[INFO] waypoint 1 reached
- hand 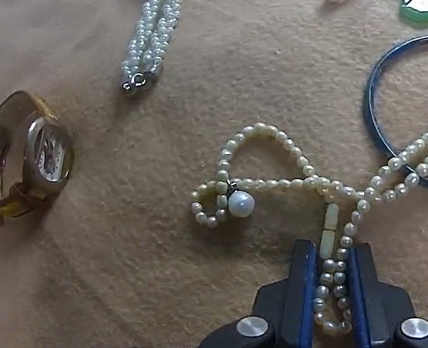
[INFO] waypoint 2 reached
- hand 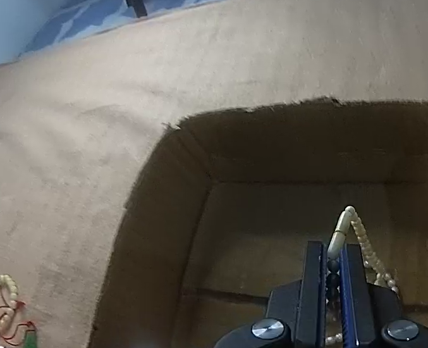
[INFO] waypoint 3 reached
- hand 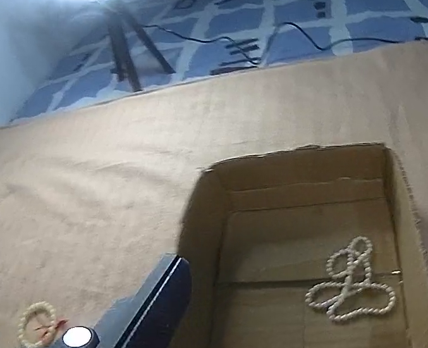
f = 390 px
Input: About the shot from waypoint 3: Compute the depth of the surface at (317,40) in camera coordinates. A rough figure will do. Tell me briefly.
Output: Approximately 60 centimetres.
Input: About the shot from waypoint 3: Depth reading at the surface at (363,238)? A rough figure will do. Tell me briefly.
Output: Close to 30 centimetres.
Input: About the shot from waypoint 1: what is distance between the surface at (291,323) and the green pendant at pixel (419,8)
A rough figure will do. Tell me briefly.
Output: Somewhere around 14 centimetres.
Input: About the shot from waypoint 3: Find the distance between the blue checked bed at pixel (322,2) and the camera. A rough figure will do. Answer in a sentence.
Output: I'd say 72 centimetres.
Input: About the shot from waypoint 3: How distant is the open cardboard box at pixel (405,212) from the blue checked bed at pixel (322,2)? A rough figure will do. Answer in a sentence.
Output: They're about 61 centimetres apart.
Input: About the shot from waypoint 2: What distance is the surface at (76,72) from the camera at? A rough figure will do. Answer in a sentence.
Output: I'd estimate 50 centimetres.
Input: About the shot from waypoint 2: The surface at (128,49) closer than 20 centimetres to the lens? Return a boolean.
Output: false
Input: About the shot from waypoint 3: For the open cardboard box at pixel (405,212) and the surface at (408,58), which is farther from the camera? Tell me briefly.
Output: The surface at (408,58), by depth.
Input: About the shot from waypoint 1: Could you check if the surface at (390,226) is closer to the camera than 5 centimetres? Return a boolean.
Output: false
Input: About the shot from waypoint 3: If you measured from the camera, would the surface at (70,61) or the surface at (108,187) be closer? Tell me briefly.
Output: The surface at (108,187), it seems.
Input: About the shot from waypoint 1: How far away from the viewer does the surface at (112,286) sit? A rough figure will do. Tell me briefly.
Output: 14 centimetres, roughly.
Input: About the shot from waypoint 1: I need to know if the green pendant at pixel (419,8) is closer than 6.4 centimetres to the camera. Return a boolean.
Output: false
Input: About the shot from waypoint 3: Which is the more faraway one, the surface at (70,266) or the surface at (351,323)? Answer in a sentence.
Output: It's the surface at (70,266).
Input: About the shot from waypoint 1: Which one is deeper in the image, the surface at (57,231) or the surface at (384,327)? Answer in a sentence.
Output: The surface at (57,231), it's more distant.
